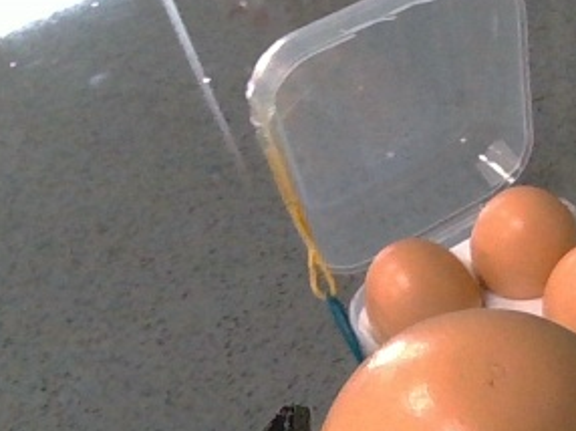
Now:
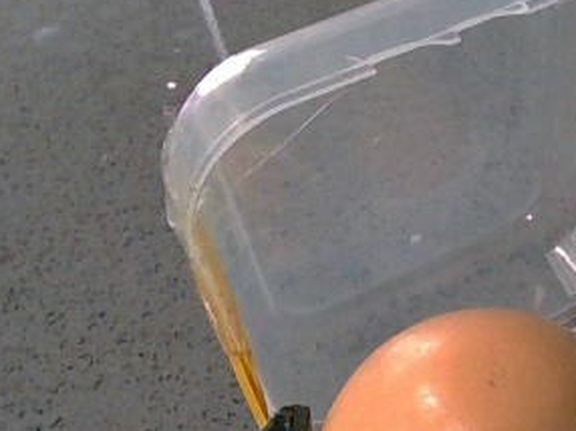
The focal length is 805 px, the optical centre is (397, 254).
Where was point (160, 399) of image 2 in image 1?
[230, 298]
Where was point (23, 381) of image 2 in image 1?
[131, 301]
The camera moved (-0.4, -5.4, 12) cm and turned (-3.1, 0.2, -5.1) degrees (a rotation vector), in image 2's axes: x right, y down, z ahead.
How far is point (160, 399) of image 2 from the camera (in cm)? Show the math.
Match in image 1: (230, 298)
Lens distortion: small
With the camera's turn undone = (230, 298) rotated by (3.1, -0.2, 5.1) degrees = (226, 239)
Shift in y = 239 - 399 = -160 px
Pixels from centre = 239 - 254 = -15 px
Depth = (focal length * move down - pixels from centre * move ahead) / shift = (805 * (-5.4) - (-15) * 12) / (-160) = (-4347 - (-180)) / (-160) = -4167 / (-160) = 26.0 cm
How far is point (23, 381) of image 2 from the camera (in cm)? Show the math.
Match in image 1: (131, 301)
Lens distortion: small
With the camera's turn undone = (131, 301) rotated by (3.1, -0.2, 5.1) degrees = (127, 234)
Shift in y = 234 - 381 = -147 px
Pixels from centre = 234 - 254 = -20 px
Depth = (focal length * move down - pixels from centre * move ahead) / shift = (805 * (-5.4) - (-20) * 12) / (-147) = (-4347 - (-240)) / (-147) = -4107 / (-147) = 27.9 cm
